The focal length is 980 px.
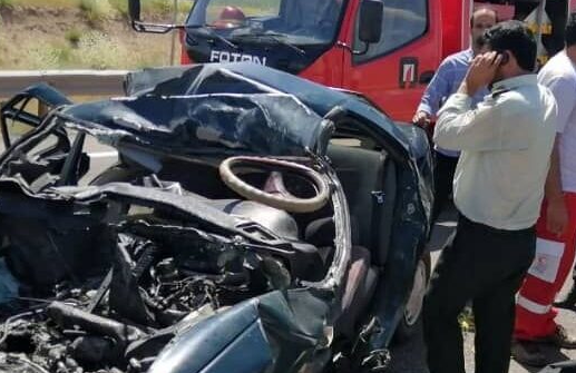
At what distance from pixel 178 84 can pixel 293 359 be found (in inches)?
73.3

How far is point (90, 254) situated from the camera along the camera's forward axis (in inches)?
153

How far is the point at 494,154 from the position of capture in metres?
4.32

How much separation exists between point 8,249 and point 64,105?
929 mm

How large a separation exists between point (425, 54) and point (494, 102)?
4484 millimetres

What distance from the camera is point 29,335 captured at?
3170 millimetres

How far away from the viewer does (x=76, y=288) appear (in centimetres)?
371

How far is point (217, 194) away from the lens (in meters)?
4.50

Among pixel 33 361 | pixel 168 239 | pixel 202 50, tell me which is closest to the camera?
pixel 33 361

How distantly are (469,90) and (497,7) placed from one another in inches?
245

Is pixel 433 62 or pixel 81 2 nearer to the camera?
pixel 433 62

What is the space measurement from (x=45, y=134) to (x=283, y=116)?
1.05 m

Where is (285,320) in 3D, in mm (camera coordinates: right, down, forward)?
(-7, 425, 3107)

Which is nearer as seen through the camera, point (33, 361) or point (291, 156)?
point (33, 361)

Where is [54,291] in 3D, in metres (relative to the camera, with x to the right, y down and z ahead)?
(-0.86, 0.39, 3.73)

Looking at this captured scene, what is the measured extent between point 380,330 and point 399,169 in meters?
0.83

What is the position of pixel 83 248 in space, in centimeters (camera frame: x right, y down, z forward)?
(-78, 24, 387)

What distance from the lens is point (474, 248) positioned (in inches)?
173

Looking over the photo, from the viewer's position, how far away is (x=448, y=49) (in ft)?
31.0

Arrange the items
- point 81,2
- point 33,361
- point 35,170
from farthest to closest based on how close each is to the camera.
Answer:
point 81,2 > point 35,170 > point 33,361

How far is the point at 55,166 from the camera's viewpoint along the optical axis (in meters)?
4.67

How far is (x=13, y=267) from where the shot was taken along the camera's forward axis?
3856 millimetres

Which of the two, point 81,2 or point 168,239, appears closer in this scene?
point 168,239
